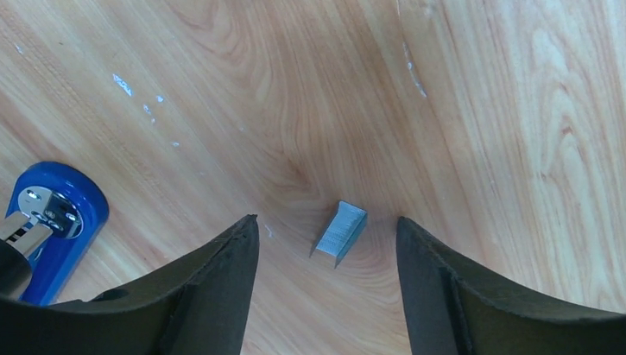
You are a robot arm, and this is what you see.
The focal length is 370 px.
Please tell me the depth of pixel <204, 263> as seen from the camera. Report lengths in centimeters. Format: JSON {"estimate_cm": 9.5}
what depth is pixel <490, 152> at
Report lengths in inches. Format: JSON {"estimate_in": 5.0}
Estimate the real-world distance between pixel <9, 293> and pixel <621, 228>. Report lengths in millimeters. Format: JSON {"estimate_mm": 223}
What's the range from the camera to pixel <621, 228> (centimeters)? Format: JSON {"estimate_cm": 13.3}
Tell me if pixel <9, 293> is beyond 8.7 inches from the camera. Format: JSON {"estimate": false}
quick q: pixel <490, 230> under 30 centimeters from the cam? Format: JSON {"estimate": true}
